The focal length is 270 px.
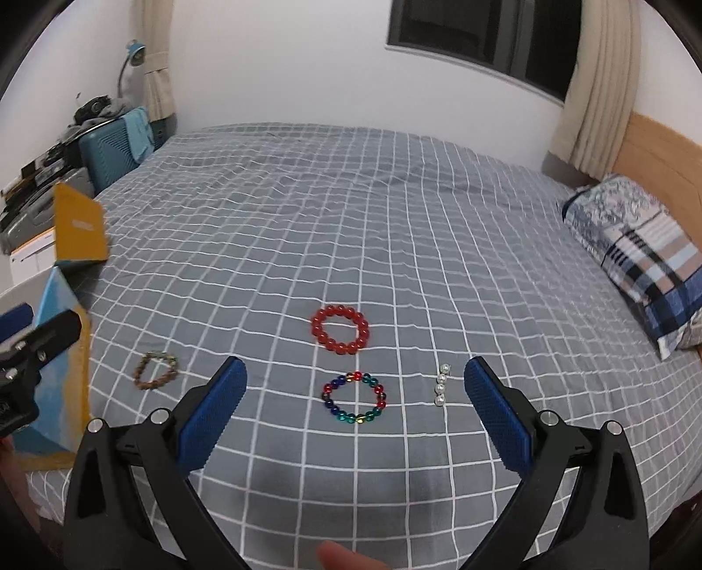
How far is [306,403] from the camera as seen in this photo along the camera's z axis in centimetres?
25.7

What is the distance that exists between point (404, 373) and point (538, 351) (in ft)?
0.70

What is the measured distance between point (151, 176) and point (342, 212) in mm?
708

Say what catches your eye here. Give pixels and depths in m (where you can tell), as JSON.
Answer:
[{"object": "short white pearl string", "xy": [441, 385]}, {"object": "red bead bracelet", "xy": [340, 329]}, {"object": "grey bedspread", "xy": [395, 228], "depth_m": 0.555}, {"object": "pillow", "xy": [635, 259]}]

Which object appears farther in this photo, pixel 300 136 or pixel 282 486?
pixel 300 136

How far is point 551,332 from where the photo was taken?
0.35 metres

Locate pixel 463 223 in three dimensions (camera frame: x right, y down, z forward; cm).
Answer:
(25.6, -15.3, 61.3)

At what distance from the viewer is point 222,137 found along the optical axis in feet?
2.78

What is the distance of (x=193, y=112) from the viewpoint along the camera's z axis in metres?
0.87

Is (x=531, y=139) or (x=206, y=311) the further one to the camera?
(x=531, y=139)

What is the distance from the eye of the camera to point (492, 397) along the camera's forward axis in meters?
0.08

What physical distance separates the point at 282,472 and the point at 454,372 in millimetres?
223

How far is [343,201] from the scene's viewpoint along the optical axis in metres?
0.62

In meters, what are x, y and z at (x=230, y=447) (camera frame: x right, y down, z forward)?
(-0.125, 0.157, 0.207)

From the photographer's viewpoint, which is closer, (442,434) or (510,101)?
(442,434)

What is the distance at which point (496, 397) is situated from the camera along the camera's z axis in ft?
0.26

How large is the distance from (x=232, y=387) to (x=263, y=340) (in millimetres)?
222

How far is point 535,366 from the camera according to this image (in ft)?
1.01
